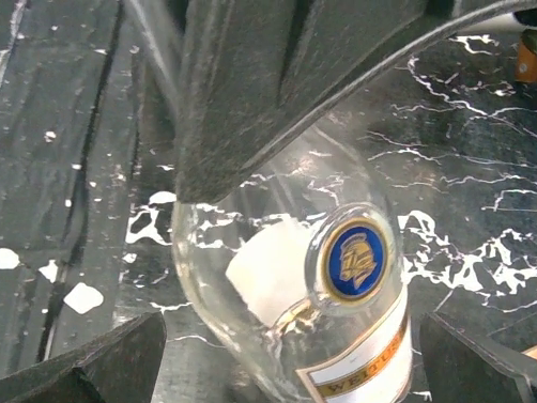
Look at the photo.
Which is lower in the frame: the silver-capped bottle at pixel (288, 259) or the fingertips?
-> The fingertips.
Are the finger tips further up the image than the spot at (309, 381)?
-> Yes.
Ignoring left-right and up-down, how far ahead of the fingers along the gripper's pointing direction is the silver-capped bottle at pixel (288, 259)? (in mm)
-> 12mm.
